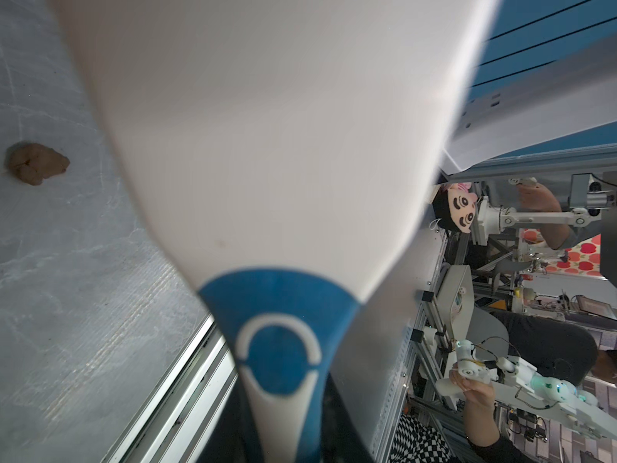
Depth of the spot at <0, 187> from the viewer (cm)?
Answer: 14.4
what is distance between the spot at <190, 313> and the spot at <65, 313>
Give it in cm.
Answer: 9.5
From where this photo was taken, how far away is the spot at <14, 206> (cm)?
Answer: 14.9
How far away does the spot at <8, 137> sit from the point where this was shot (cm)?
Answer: 14.5
